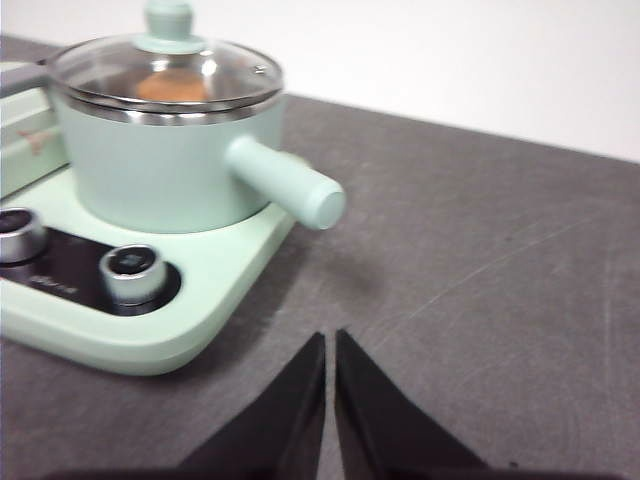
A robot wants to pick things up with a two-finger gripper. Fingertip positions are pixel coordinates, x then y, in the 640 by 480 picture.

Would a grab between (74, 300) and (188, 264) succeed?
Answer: Yes

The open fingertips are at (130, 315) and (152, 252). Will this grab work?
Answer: Yes

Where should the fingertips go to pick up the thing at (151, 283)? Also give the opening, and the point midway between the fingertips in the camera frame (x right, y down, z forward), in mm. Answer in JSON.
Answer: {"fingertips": [[83, 290], [183, 272]], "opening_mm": 55, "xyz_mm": [-113, 25, 266]}

